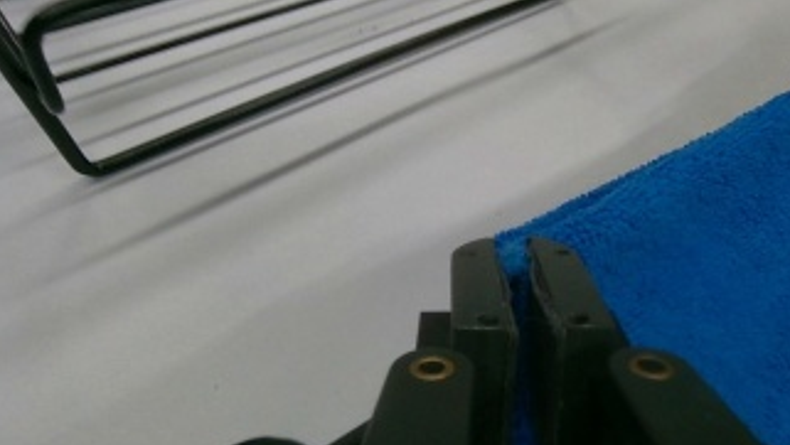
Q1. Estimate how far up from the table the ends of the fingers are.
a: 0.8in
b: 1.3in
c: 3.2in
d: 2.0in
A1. b: 1.3in

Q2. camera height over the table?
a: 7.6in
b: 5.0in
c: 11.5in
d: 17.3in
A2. b: 5.0in

